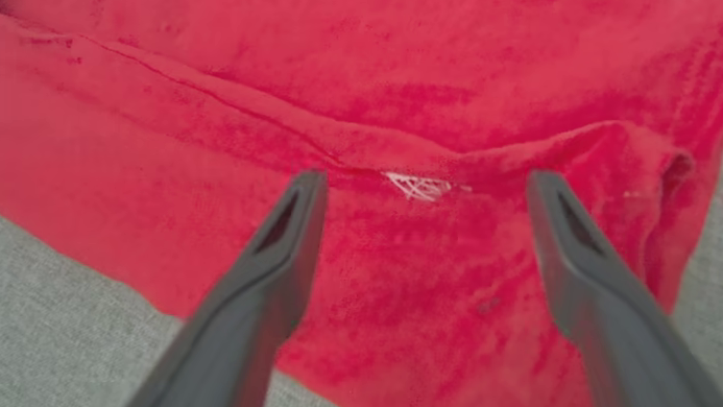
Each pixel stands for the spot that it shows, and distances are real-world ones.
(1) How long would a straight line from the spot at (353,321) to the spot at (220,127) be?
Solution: 0.081 m
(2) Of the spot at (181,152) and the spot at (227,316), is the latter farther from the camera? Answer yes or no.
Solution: no
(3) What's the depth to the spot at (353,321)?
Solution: 0.148 m
